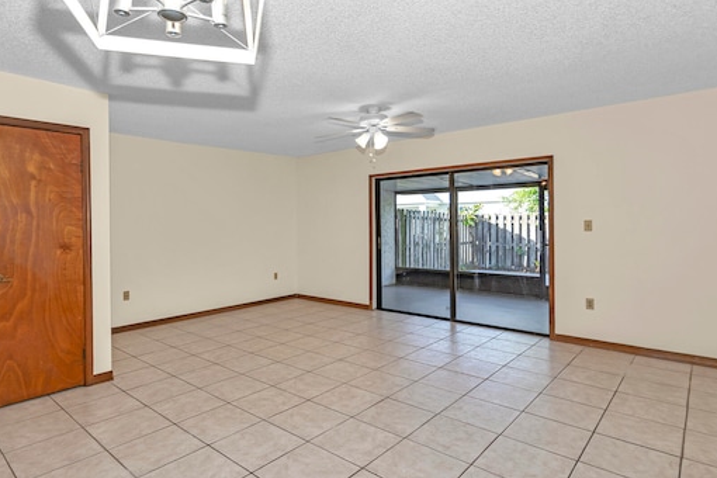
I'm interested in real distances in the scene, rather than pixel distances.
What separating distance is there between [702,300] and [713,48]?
7.10ft

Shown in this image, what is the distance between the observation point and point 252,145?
5924 mm

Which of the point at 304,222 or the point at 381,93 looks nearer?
the point at 381,93

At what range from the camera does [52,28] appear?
237cm

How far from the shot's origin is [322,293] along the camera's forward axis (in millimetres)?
6863

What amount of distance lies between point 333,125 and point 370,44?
7.38 ft

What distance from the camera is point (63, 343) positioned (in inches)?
123

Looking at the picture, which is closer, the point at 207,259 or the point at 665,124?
the point at 665,124

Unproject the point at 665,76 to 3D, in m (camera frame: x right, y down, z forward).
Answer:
(2.44, -1.29, 3.50)

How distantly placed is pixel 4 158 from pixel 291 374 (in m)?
2.75

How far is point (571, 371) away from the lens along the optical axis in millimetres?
3705

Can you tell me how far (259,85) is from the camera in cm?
343

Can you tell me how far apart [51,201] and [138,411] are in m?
1.74

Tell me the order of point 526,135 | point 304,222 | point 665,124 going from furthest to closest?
1. point 304,222
2. point 526,135
3. point 665,124

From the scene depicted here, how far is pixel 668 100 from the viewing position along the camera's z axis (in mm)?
4027

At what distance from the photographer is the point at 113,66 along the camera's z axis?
9.68 ft

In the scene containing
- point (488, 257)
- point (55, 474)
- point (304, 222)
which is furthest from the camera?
point (304, 222)

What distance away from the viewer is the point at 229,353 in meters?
4.12

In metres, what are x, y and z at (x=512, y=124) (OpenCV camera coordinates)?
(1.75, -1.31, 4.89)

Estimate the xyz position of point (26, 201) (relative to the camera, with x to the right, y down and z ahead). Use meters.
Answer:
(-2.50, -0.28, 2.95)

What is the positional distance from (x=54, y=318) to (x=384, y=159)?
14.4 ft

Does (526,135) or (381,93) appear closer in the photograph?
(381,93)

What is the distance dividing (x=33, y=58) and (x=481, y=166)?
14.6ft
